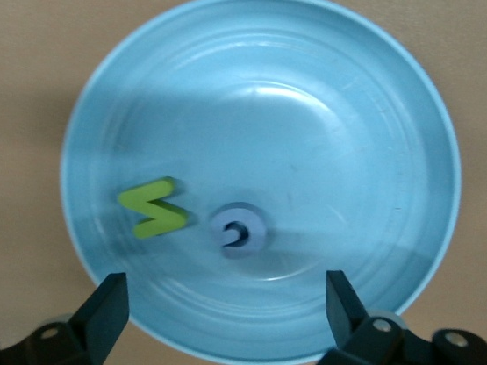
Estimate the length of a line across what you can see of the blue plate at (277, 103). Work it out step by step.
Real size ≈ 19.5 cm
Opposite edges: (86, 268), (431, 82)
Size in the image = √((431 − 86)² + (268 − 82)²) = 392 px
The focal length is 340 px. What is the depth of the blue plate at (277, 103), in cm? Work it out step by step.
Distance from the camera = focal length × real size / size in the image = 340 × 19.5 / 392 = 16.9 cm
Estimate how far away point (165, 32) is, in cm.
15.6
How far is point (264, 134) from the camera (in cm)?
18.2
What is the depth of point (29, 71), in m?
0.181
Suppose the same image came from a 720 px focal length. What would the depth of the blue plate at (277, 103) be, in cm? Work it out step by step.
Distance from the camera = focal length × real size / size in the image = 720 × 19.5 / 392 = 35.8 cm
